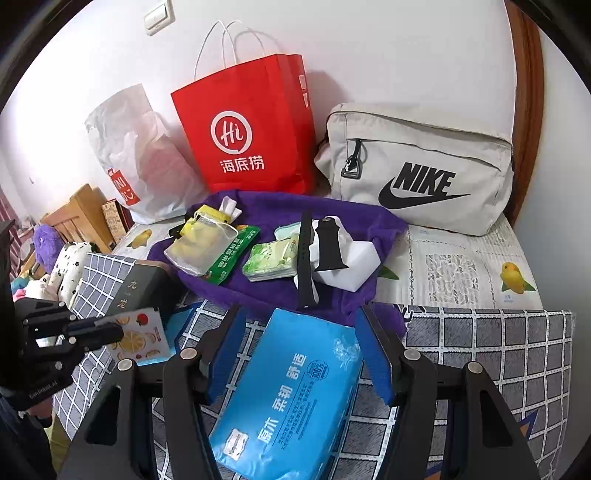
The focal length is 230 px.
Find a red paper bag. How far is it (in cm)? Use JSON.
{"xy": [251, 129], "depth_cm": 33.5}
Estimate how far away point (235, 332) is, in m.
0.099
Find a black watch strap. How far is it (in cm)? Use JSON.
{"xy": [328, 243], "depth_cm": 24.0}
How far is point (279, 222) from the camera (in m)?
0.379
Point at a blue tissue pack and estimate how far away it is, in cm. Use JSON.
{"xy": [291, 398], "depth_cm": 14.5}
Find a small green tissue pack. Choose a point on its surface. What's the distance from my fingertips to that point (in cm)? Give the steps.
Where the fingertips would meet: pixel (302, 313), depth ≈ 12.9 cm
Small green tissue pack: pixel (269, 260), depth ≈ 27.8 cm
Forward = object depth − fingertip depth = 27.8 − 12.9 = 14.9 cm
Right of the fingertips ≈ -3.9 cm
Down from the fingertips ≈ -2.5 cm
Straight-line distance = √(forward² + right² + down²) = √(14.9² + (-3.9)² + (-2.5)²) = 15.6 cm
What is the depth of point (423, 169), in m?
0.279
